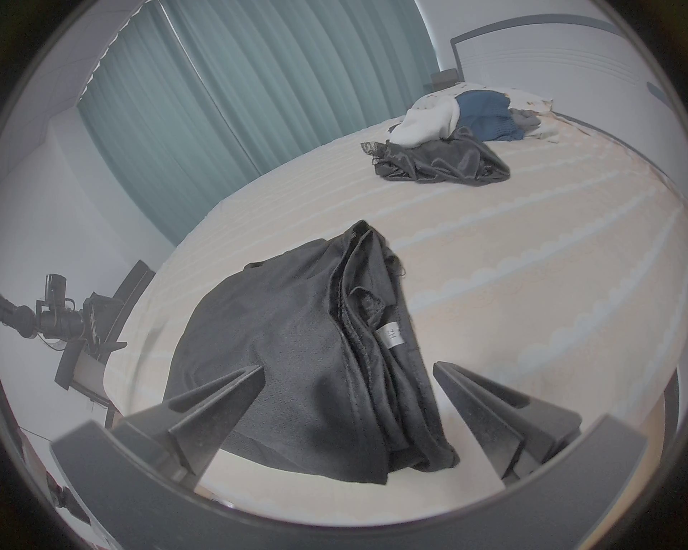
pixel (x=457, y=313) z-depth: 127 mm
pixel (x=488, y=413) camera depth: 44 mm
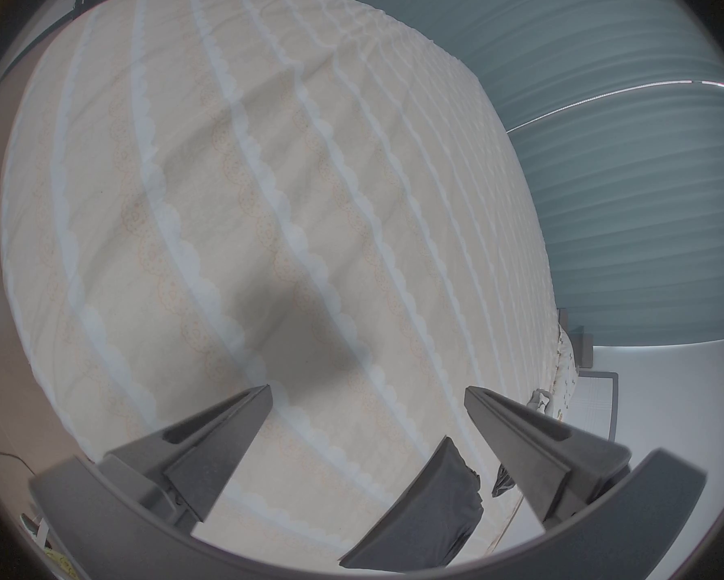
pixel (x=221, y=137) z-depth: 117 mm
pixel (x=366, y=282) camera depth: 188 mm
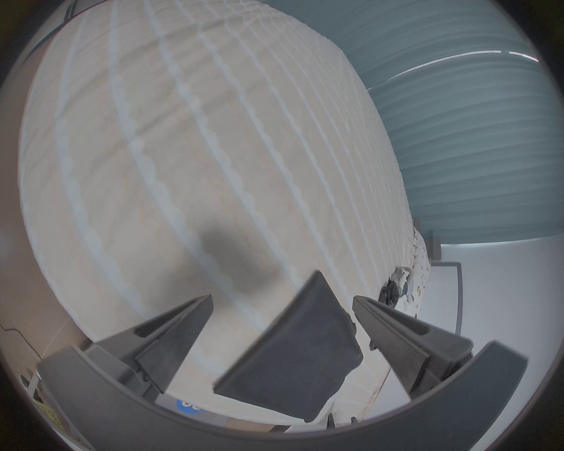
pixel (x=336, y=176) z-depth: 300 mm
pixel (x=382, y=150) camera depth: 608 mm
